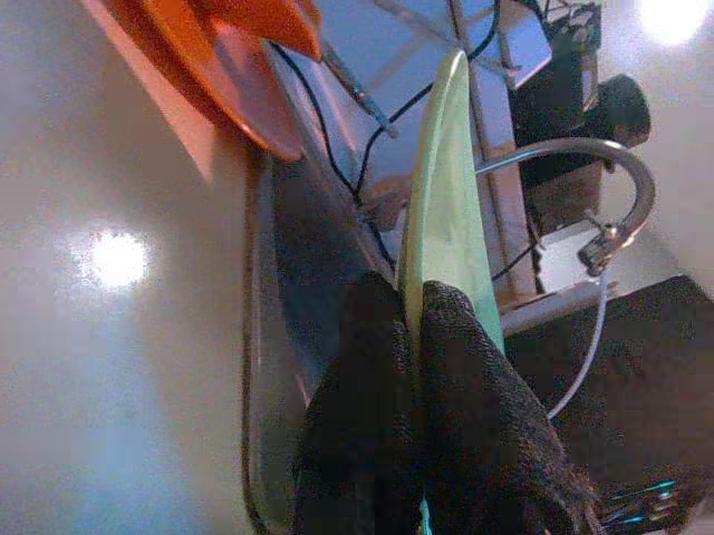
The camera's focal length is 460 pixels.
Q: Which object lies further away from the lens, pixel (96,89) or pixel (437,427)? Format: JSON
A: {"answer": "pixel (96,89)"}
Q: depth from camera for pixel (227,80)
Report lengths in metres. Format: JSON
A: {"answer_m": 0.26}
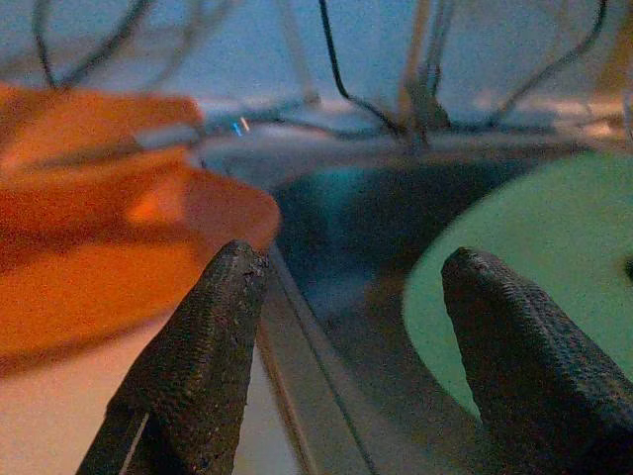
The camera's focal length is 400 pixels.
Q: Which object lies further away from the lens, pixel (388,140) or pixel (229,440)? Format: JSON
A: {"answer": "pixel (388,140)"}
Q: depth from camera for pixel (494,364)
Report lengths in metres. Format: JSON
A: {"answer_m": 0.08}
